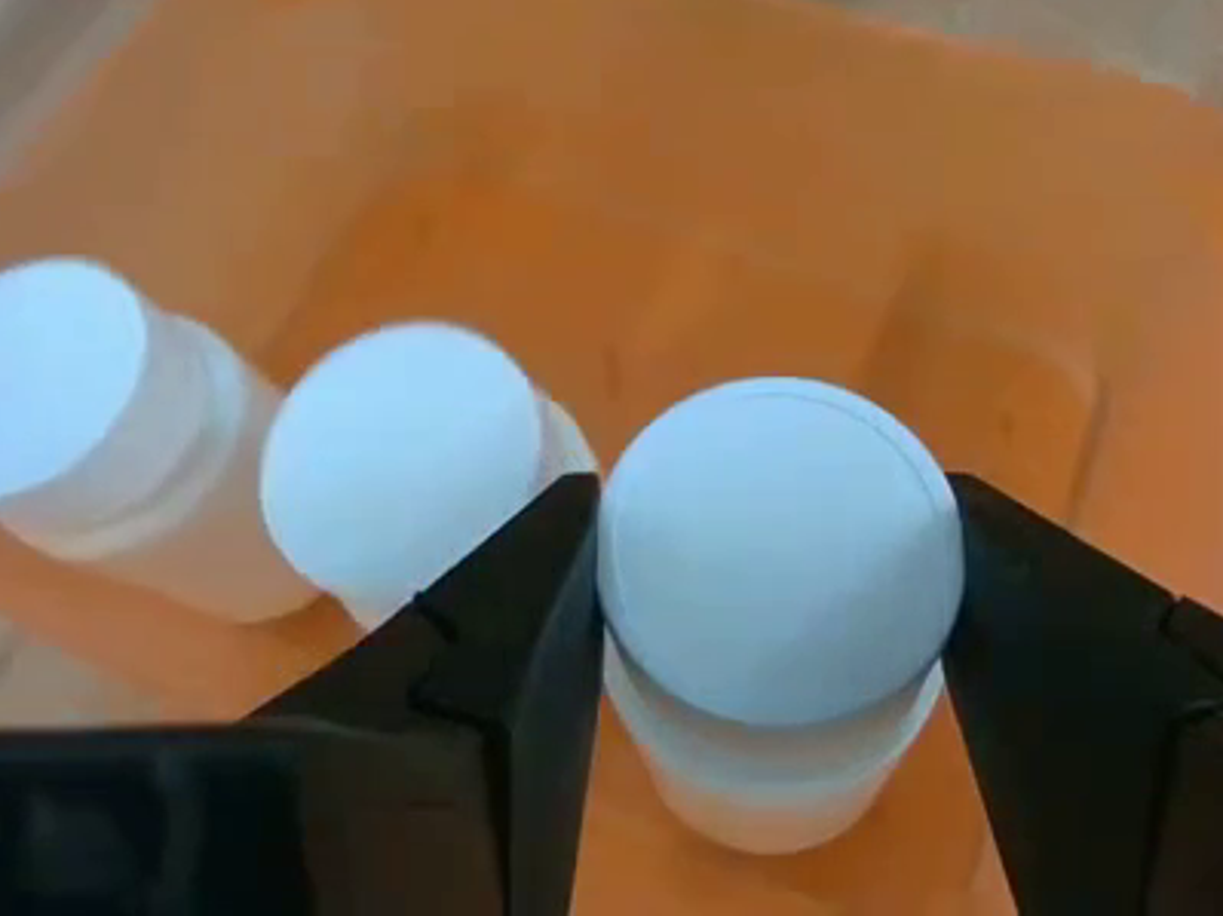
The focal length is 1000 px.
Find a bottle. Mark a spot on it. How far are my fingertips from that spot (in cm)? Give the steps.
Where the fingertips would meet: at (788, 534), depth: about 10.9 cm
Bottle: at (81, 412), depth: about 12.5 cm
Ahead = object depth - fingertip depth = 12.5 - 10.9 = 1.6 cm
Right of the fingertips: about -8.7 cm
Down from the fingertips: about -1.2 cm
Distance = sqrt(ahead^2 + right^2 + down^2) = sqrt(1.6^2 + (-8.7)^2 + (-1.2)^2) = 8.9 cm
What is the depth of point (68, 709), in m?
0.182
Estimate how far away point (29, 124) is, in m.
0.251
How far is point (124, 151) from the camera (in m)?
0.174
